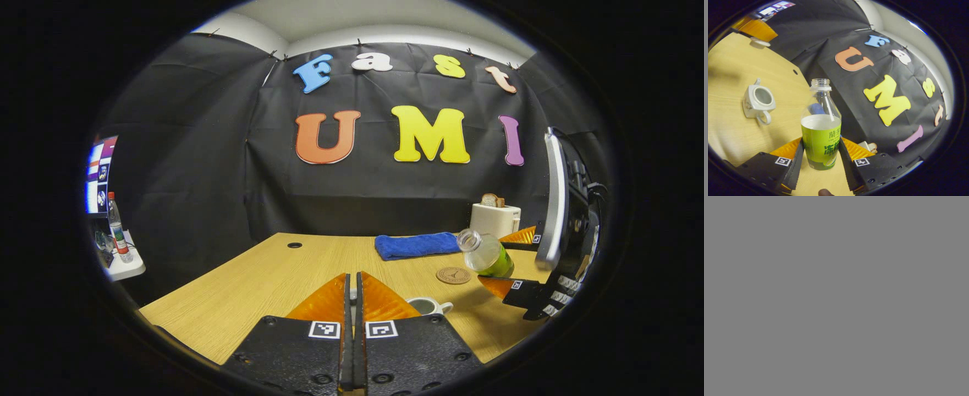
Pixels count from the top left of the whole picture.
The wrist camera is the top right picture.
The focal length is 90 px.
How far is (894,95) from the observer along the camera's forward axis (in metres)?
0.628

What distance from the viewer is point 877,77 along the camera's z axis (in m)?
0.696

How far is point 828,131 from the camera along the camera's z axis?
10.0 cm

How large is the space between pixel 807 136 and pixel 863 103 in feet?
1.930

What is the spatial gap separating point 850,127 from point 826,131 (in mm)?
558

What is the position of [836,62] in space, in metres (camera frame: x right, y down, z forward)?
(-0.006, -0.392, 0.791)

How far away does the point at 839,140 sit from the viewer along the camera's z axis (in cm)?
12.7

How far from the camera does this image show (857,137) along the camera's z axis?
0.579 m

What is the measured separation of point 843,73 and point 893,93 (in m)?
0.481

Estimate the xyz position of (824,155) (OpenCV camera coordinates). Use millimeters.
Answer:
(-17, 99, 104)

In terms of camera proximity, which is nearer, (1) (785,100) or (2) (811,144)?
(2) (811,144)

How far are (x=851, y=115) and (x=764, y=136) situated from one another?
563mm

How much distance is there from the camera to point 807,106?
11.2 cm

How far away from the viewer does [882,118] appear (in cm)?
58.8

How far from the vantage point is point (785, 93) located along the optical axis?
374mm

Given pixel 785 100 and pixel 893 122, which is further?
pixel 893 122

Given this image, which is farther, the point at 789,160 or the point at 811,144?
the point at 811,144
